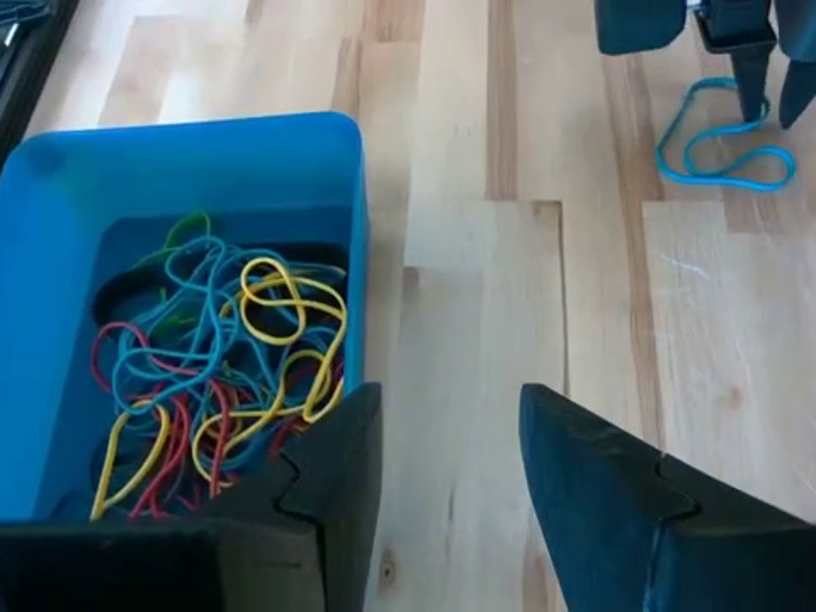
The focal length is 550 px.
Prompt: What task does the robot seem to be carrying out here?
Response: It seems to be moving rubber bands between the table and a blue bin.

Prompt: fingertips to the teal bin located at 56,221 under 10cm? Return a boolean.
Response: False

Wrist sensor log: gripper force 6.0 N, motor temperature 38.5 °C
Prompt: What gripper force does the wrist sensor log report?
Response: 6.0 N

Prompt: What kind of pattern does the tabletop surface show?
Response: Wood grain in planks

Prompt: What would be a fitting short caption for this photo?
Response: Robot grippers sorting colourful rubber bands

